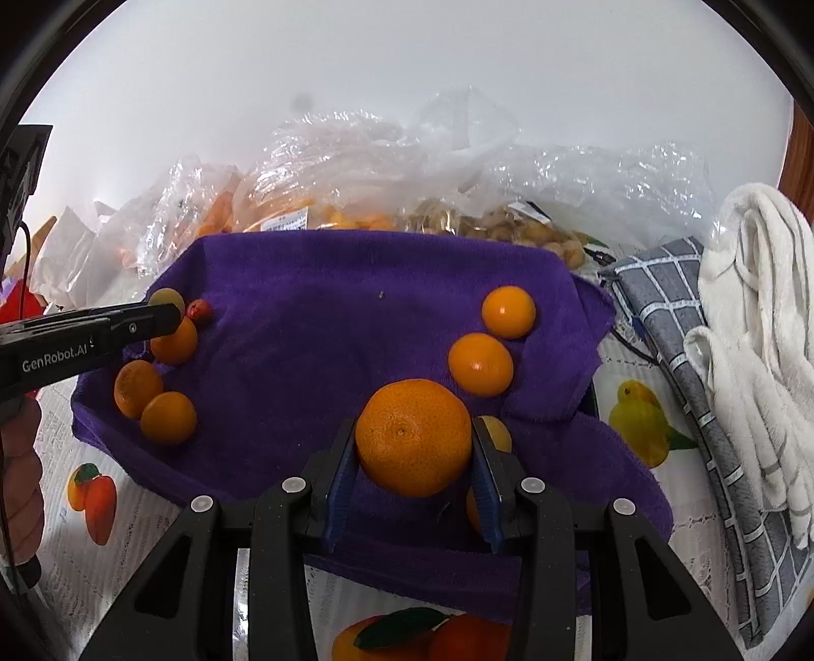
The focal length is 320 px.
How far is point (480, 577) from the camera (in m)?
0.084
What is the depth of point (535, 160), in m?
0.184
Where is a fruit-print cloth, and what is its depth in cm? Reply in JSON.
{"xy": [636, 386], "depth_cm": 17.3}
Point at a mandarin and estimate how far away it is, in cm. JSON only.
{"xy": [413, 437], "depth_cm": 9.5}
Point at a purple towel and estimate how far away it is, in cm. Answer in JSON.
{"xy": [325, 305], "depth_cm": 22.0}
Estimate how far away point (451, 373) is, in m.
0.167
